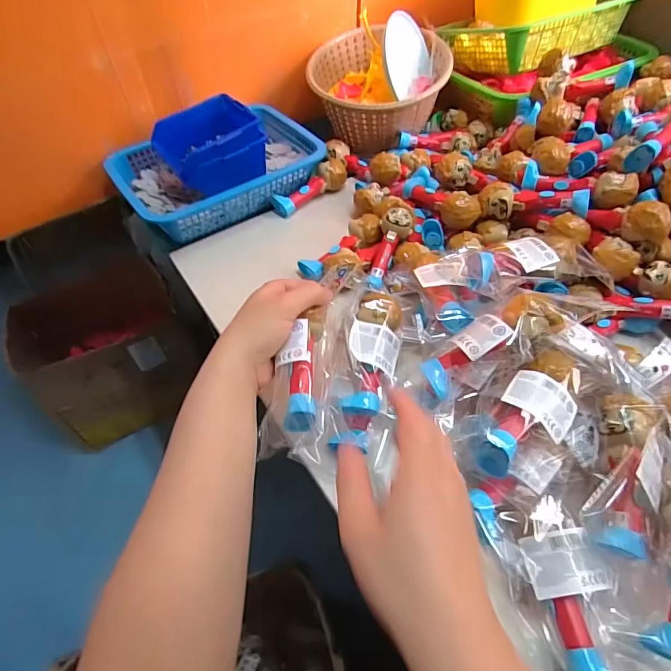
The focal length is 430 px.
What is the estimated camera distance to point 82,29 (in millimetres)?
555

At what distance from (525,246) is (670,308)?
162mm

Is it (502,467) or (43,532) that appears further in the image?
(43,532)

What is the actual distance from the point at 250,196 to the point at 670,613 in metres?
0.62

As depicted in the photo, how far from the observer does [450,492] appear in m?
0.24

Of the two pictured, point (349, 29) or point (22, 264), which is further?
point (22, 264)

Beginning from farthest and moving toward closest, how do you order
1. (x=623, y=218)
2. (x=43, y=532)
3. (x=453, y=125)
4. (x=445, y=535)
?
(x=43, y=532) → (x=453, y=125) → (x=623, y=218) → (x=445, y=535)

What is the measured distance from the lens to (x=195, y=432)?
312 mm

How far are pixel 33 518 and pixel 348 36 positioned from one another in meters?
1.77

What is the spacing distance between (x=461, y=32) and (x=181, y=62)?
0.46m

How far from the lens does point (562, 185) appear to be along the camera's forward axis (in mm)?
530

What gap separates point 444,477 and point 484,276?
0.807 feet

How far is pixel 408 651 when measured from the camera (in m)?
0.21

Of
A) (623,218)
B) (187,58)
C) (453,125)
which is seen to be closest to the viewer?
(623,218)

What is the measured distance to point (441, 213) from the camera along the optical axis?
545mm

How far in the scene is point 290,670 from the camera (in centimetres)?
87.9

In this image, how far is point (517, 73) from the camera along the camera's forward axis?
678 millimetres

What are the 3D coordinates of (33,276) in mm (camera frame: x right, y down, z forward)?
(-914, -180, 1310)

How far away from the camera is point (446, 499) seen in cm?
23.4

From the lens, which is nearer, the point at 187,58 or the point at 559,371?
the point at 559,371

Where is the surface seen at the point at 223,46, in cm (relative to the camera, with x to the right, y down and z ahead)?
(-17.3, -44.8, 66.9)

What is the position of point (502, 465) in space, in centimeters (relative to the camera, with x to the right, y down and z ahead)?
(12.3, 9.6, 31.8)

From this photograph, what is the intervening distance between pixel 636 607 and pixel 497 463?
13.5cm
